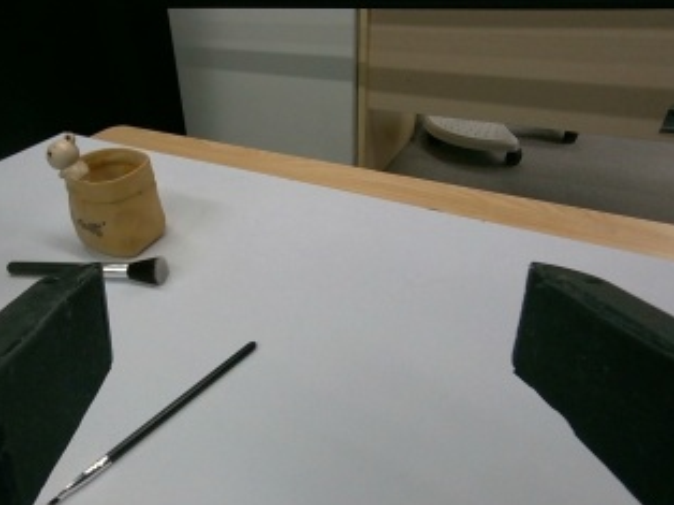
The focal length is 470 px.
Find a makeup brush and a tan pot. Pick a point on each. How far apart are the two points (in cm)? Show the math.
Makeup brush: pixel (149, 269), depth ~ 37.7 cm
Tan pot: pixel (114, 198), depth ~ 38.3 cm
Difference across the image ~ 6.5 cm
Depth difference = 38.3 - 37.7 = 0.6 cm
Total distance = sqrt(difference across the image**2 + depth difference**2) = sqrt(6.5**2 + 0.6**2) = 6.5 cm
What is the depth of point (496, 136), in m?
1.754
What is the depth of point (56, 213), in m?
0.498
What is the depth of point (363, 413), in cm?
27.0
